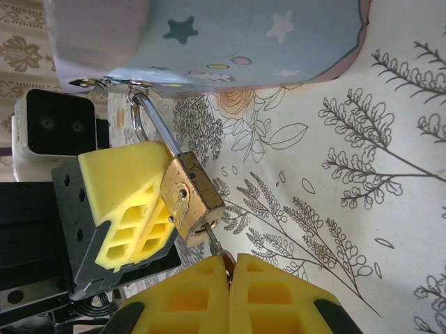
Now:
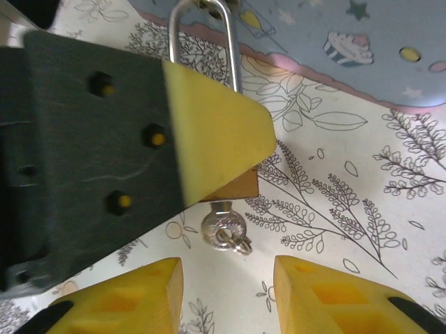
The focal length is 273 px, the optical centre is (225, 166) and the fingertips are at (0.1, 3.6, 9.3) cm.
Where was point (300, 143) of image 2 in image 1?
[267, 171]
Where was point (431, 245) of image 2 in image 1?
[407, 270]
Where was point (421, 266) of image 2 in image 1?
[405, 301]
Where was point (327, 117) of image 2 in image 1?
[278, 136]
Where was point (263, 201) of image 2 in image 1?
[258, 237]
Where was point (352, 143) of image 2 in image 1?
[302, 157]
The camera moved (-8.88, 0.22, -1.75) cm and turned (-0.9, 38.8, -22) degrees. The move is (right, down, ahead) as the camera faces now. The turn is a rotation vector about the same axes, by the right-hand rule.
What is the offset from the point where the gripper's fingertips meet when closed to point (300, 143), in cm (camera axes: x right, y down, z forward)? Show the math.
In image 1: (267, 171)
Lens distortion: small
With the camera's turn undone = (267, 171) rotated by (0.9, -38.8, 22) degrees = (67, 145)
Disparity in x = 67 - 300 = -233 px
Pixels from centre = 67 - 225 = -158 px
Depth = (focal length * move right - pixels from centre * move ahead) / disparity = (273 * (-8.88) - (-158) * (-1.75)) / (-233) = (-2424.24 - 276.5) / (-233) = -2700.74 / (-233) = 11.6 cm
Right of the camera = (x - centre x) * depth / focal length = (300 - 225) * 11.6 / 273 = 3.2 cm
Down from the camera = (y - centre y) * depth / focal length = (143 - 166) * 11.6 / 273 = -1.0 cm
Offset = (right, down, depth) - fingertips = (3.2, -1.0, 11.6) - (0.1, 3.6, 9.3) = (3.1, -4.6, 2.3) cm
If I closed now, would that point be between the fingertips? no
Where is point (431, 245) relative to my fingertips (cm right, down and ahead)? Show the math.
In image 1: (407, 270)
Lens distortion: small
With the camera's turn undone = (407, 270) rotated by (0.9, -38.8, 22) degrees = (162, 271)
Disparity in x = 162 - 431 = -269 px
Pixels from centre = 162 - 225 = -63 px
Depth = (focal length * move right - pixels from centre * move ahead) / disparity = (273 * (-8.88) - (-63) * (-1.75)) / (-269) = (-2424.24 - 110.25) / (-269) = -2534.49 / (-269) = 9.4 cm
Right of the camera = (x - centre x) * depth / focal length = (431 - 225) * 9.4 / 273 = 7.1 cm
Down from the camera = (y - centre y) * depth / focal length = (245 - 166) * 9.4 / 273 = 2.7 cm
Offset = (right, down, depth) - fingertips = (7.1, 2.7, 9.4) - (0.1, 3.6, 9.3) = (7.0, -0.9, 0.1) cm
If I closed now, would that point be between the fingertips? no
